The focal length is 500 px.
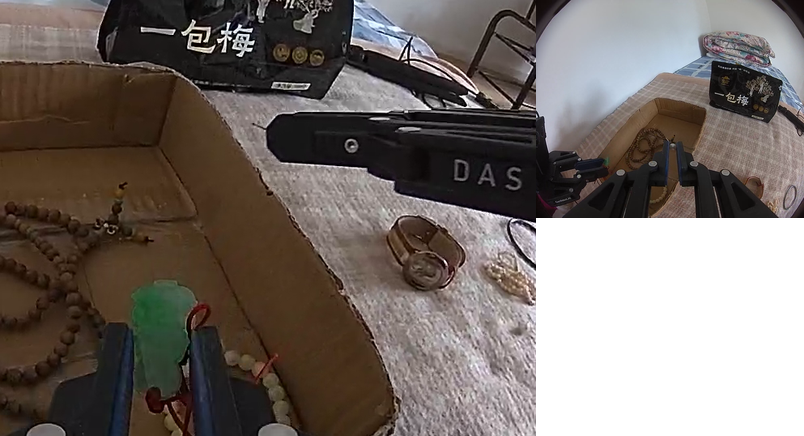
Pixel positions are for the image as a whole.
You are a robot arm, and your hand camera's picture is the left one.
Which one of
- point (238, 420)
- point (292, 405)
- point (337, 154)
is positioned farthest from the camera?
point (292, 405)

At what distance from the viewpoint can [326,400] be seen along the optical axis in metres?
0.213

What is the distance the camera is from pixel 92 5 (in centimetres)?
54.6

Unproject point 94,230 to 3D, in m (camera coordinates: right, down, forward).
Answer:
(-0.094, 0.007, 0.262)

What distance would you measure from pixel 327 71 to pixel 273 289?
309mm

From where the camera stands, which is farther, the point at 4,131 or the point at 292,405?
the point at 4,131

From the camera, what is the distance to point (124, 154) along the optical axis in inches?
12.88

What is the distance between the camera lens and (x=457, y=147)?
0.116 meters

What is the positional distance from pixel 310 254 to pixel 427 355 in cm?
12.4

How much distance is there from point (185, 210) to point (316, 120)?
144 mm

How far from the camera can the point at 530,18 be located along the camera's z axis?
1.776 meters

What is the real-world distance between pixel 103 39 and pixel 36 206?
227 mm

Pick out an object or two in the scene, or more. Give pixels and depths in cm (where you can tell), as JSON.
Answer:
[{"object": "green jade pendant", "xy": [160, 329], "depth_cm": 12.0}, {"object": "brown bead necklace", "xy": [2, 301]}, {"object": "white bead bracelet", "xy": [277, 391]}, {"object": "cardboard box", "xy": [319, 274], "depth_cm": 22.3}, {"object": "watch", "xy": [426, 253], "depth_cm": 32.9}, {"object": "black snack bag", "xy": [229, 14], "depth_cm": 41.6}]

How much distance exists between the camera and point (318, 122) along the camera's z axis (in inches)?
7.11

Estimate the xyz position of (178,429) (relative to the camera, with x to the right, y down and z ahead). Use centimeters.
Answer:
(-3.4, 8.8, 19.4)

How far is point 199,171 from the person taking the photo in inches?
11.94

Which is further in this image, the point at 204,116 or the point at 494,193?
the point at 204,116

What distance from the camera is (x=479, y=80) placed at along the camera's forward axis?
2097 millimetres
